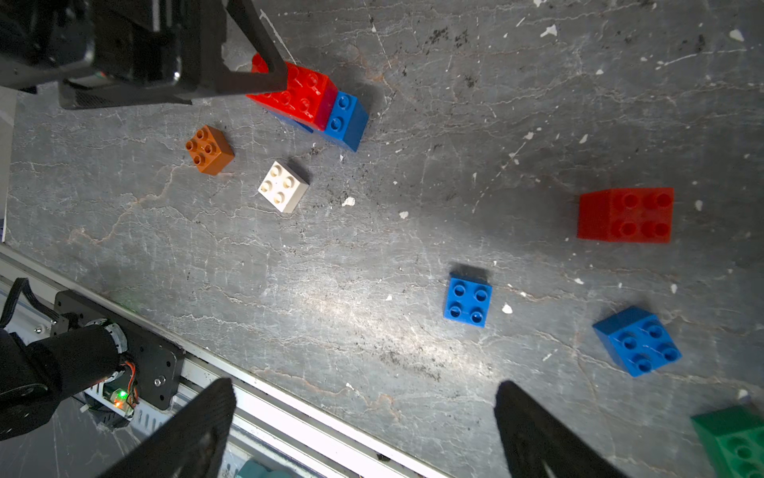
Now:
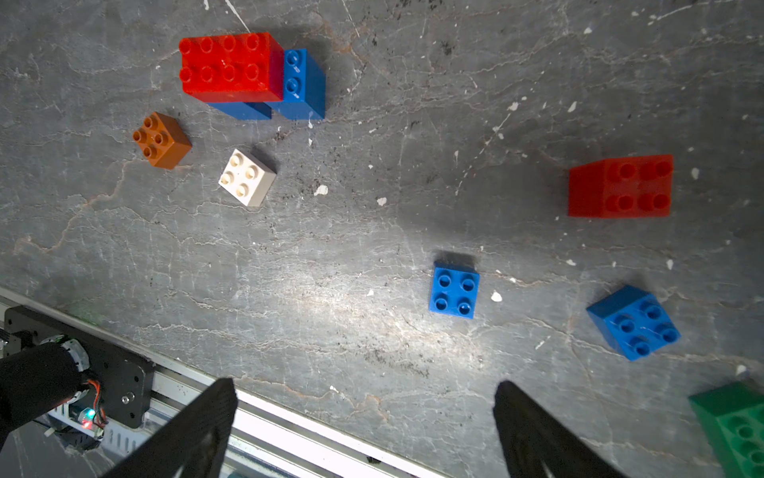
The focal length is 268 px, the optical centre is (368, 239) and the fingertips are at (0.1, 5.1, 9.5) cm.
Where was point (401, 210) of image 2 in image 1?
[421, 224]
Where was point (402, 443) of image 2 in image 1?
[412, 443]
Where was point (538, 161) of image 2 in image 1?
[550, 186]
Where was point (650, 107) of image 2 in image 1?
[656, 143]
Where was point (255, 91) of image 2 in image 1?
[302, 118]
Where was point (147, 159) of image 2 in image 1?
[195, 166]
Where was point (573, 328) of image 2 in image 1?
[580, 343]
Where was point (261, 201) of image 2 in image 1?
[293, 208]
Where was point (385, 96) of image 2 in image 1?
[411, 121]
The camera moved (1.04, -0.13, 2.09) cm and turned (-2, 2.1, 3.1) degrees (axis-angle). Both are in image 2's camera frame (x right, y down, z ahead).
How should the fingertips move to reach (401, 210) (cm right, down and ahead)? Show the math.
Match in image 1: (421, 224)
Lens distortion: small
Corrected for the turn = (421, 224) rotated by (2, -2.1, -3.1) degrees = (410, 212)
Shift in x = 410 - 401 = 9 px, too small to triangulate
Estimated depth ~ 21.3 cm
Right of the camera ~ 2.6 cm
Down from the camera ~ -2.1 cm
From the fingertips = (right, down, depth) - fingertips = (2.6, -2.1, 21.3) - (0.1, 5.1, 9.5) = (2.5, -7.2, 11.8) cm
Would the fingertips close on that exact spot? no
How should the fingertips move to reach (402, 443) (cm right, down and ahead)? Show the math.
Match in image 1: (412, 443)
Lens distortion: small
Corrected for the turn = (412, 443) rotated by (2, -2.1, -3.1) degrees = (411, 425)
Shift in y = 425 - 443 = -18 px
Pixels from centre = 425 - 239 = 186 px
Depth = (focal length * move down - pixels from centre * move ahead) / shift = (268 * (-0.13) - 186 * 2.09) / (-18) = (-34.84 - 388.74) / (-18) = -423.58 / (-18) = 23.5 cm
Right of the camera ~ 3.0 cm
Down from the camera ~ 16.7 cm
From the fingertips = (right, down, depth) - fingertips = (3.0, 16.7, 23.5) - (0.1, 5.1, 9.5) = (2.9, 11.6, 14.0) cm
Would the fingertips close on that exact spot? no
